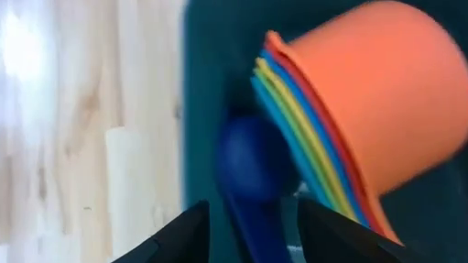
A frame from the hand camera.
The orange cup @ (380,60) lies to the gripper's right.
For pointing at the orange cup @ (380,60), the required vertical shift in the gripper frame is up.
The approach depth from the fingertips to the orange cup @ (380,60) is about 2.6 centimeters.
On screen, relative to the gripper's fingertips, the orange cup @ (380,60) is higher.
